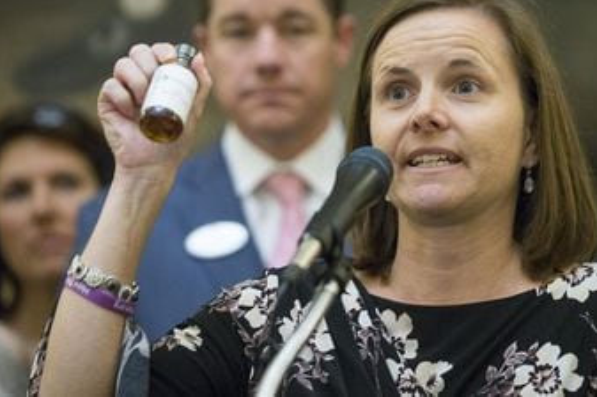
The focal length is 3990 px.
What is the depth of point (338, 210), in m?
6.445
